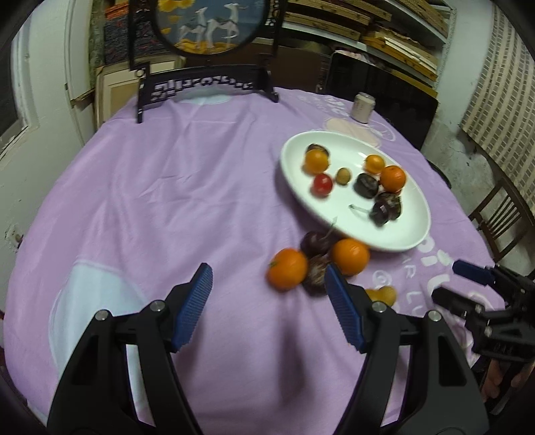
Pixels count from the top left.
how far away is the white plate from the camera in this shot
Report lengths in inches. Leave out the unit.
9.6
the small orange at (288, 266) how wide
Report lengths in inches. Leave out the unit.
1.5
